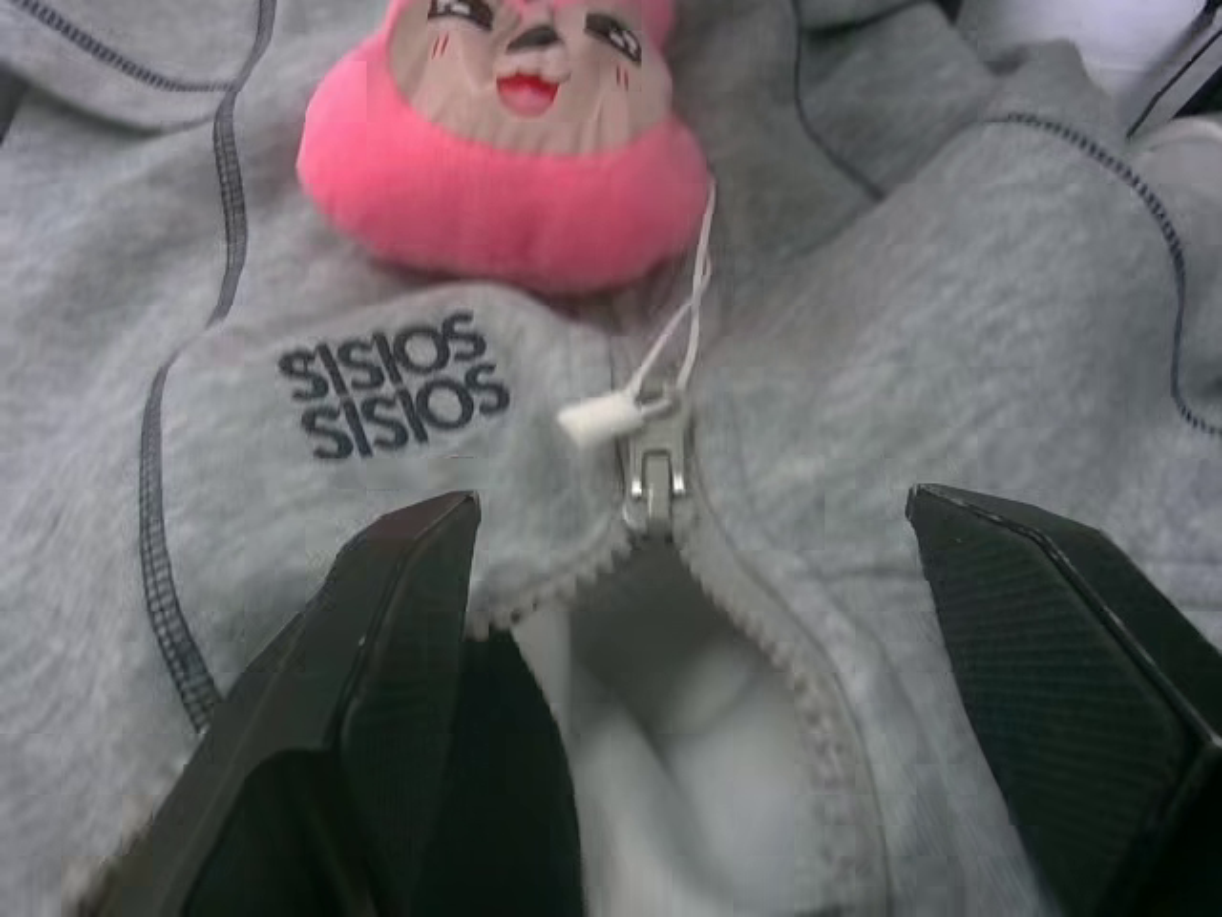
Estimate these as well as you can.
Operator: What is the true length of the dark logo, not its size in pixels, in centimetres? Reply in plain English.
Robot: It measures roughly 3.0 cm.
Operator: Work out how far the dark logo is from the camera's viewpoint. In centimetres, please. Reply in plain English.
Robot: Roughly 11.6 cm.
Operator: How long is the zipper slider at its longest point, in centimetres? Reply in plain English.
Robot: 1.8 cm.
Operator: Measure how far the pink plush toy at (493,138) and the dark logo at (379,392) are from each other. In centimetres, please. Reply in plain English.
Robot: Looks like 4.6 cm.
